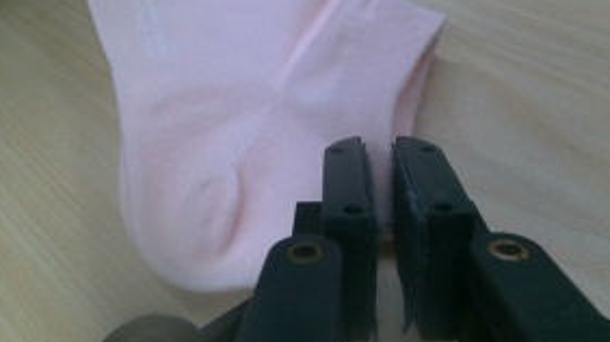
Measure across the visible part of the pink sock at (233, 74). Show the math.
True size ~ 9.8 cm
Opposite edges: (118, 97), (435, 35)
Size in the image = sqrt((435 - 118)**2 + (97 - 35)**2) = 323 px
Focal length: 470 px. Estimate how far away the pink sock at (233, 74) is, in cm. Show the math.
Depth = focal length * true size / size in the image = 470 * 9.8 / 323 = 14.3 cm
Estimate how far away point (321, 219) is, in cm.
7.4
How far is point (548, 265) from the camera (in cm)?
6.5
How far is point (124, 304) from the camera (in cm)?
12.0
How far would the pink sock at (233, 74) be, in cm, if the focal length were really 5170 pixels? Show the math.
Depth = focal length * true size / size in the image = 5170 * 9.8 / 323 = 156.9 cm
